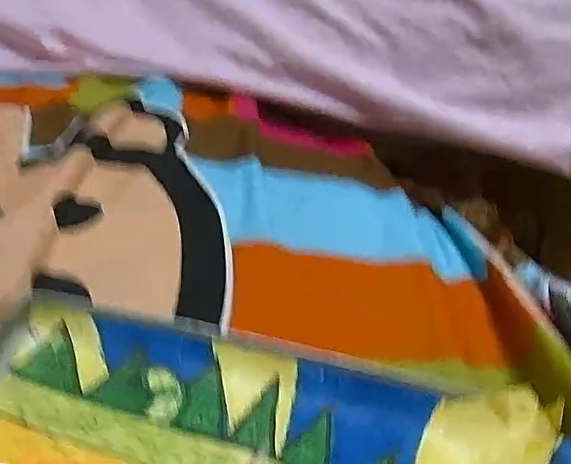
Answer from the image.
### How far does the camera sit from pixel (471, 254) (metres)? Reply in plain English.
Around 0.499 m.

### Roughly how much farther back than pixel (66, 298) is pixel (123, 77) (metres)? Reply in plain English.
Pixel (123, 77) sits 0.191 m further back.

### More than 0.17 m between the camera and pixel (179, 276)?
yes

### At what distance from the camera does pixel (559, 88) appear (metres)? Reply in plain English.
0.549 m, roughly.

